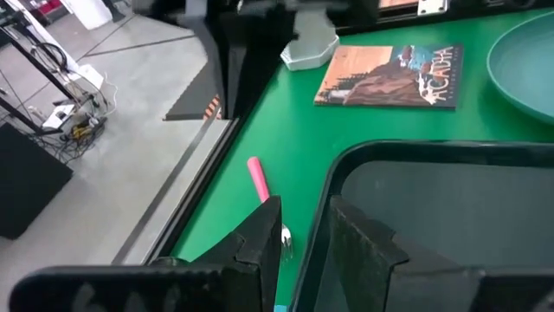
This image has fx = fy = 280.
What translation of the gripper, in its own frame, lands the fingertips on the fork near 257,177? Shift 44mm left, 111mm down and 283mm forward.
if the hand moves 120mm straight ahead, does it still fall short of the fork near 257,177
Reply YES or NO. YES.
